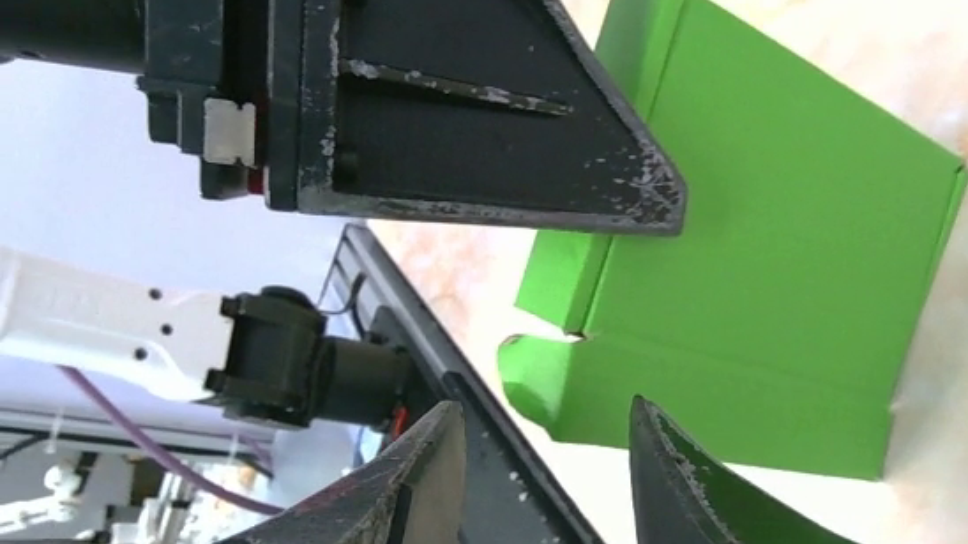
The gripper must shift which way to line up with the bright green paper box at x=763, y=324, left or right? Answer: right
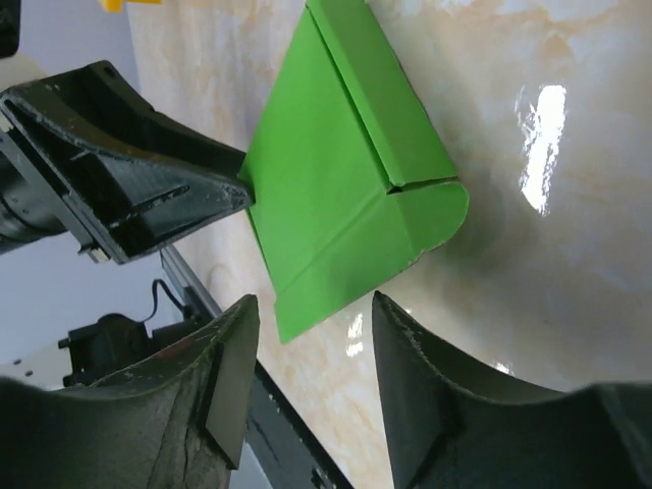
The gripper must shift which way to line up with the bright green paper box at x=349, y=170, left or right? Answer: right
